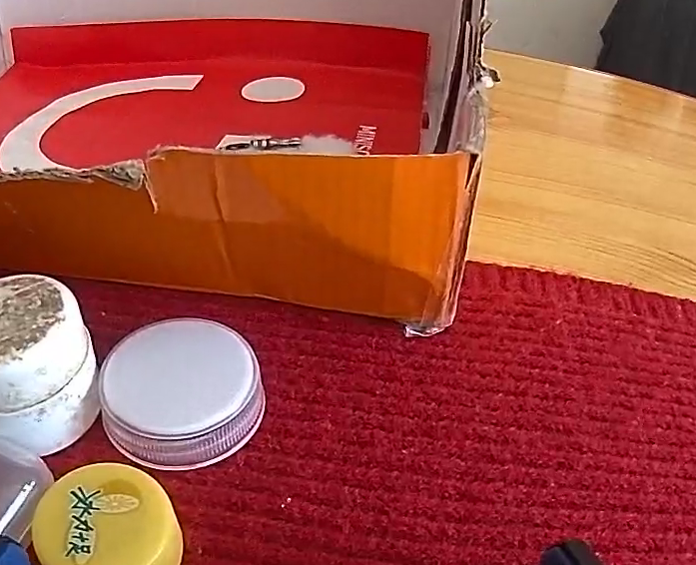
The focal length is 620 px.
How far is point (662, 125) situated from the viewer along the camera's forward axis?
33.0 centimetres

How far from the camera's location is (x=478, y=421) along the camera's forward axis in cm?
13.5

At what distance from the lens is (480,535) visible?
11.3cm

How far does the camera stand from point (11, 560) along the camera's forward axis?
0.080 m

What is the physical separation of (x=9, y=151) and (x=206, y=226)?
0.146 meters

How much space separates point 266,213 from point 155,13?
0.725 feet

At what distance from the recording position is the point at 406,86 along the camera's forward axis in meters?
0.285

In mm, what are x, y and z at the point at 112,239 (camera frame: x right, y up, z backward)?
(-57, 12, -143)

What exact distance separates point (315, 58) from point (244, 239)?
189 millimetres

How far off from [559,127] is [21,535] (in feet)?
0.956

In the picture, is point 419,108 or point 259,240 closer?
point 259,240

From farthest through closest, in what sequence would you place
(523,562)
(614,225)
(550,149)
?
(550,149)
(614,225)
(523,562)

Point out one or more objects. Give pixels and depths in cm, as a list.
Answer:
- yellow cap (106, 535): 9.3 cm
- white jar (21, 360): 10.4 cm
- red mat (485, 530): 11.4 cm
- wooden table (685, 181): 27.0 cm
- round lilac lid (183, 390): 12.3 cm
- open orange cardboard box (286, 231): 13.6 cm

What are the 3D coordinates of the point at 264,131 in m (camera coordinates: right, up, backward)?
(-0.033, 0.062, -0.244)

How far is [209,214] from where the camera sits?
0.432 feet

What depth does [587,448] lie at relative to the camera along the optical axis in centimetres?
13.2

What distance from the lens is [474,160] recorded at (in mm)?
128
